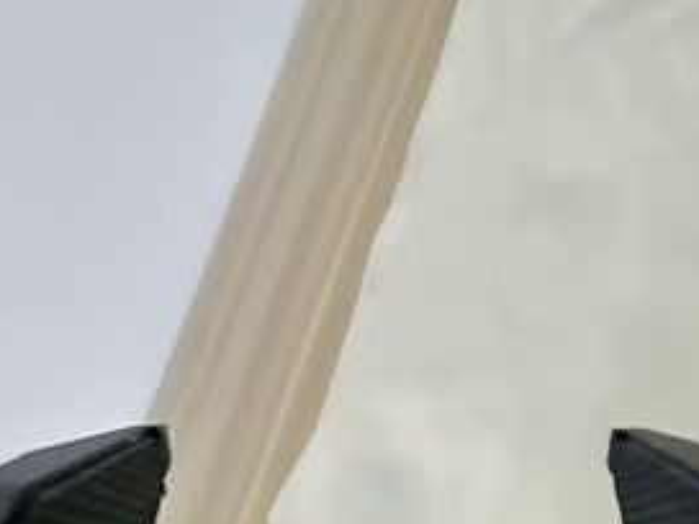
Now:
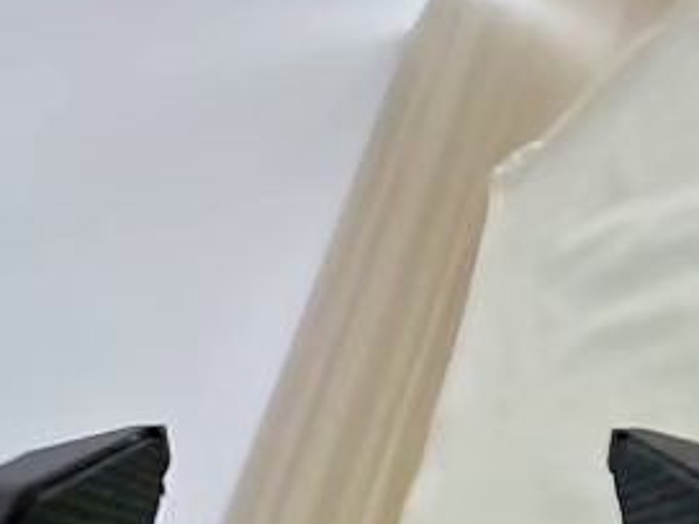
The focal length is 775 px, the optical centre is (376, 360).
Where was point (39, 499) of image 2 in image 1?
on the gripper
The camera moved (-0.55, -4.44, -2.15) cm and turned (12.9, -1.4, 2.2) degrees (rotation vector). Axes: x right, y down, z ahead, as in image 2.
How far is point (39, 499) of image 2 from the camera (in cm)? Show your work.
Same point in image 1: it moves with the camera, so can't triangulate
Depth by eye: about 7.0 cm
